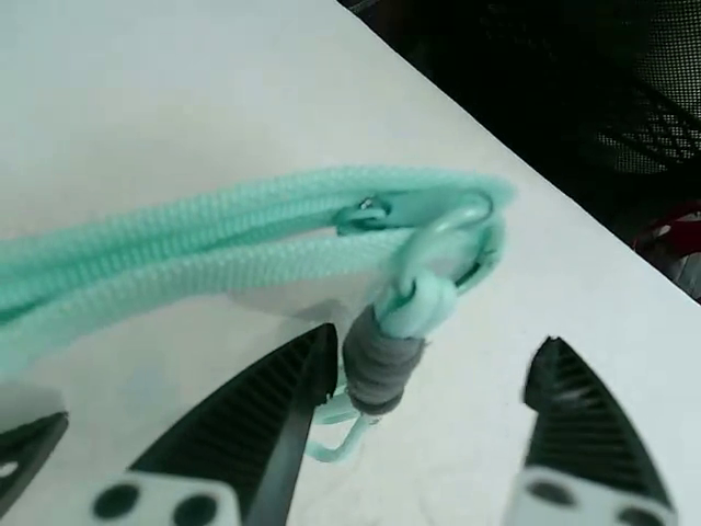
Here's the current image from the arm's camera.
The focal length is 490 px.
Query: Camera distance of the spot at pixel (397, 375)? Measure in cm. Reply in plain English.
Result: Measured from the camera, the spot at pixel (397, 375) is 13.5 centimeters away.
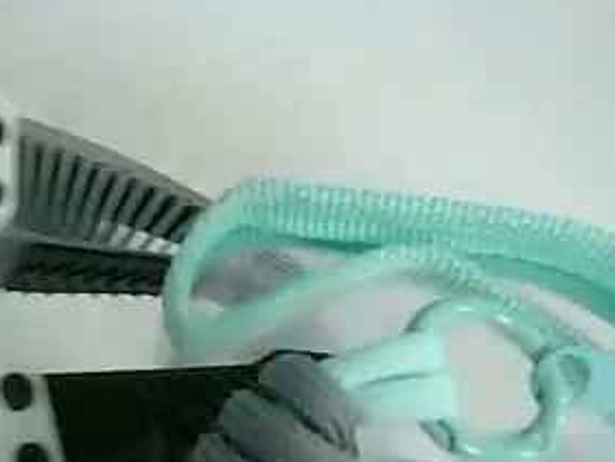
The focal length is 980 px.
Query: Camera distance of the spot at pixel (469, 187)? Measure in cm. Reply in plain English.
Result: Measured from the camera, the spot at pixel (469, 187) is 40.4 centimeters away.
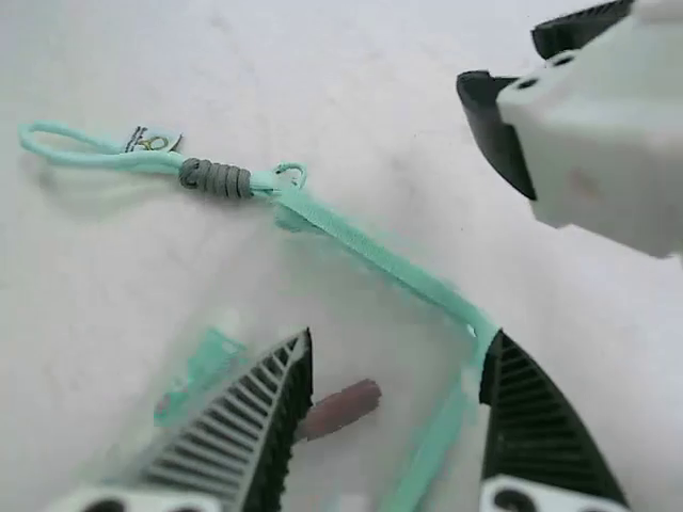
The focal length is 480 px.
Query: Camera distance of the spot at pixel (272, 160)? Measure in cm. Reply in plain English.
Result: Measured from the camera, the spot at pixel (272, 160) is 26.9 centimeters away.
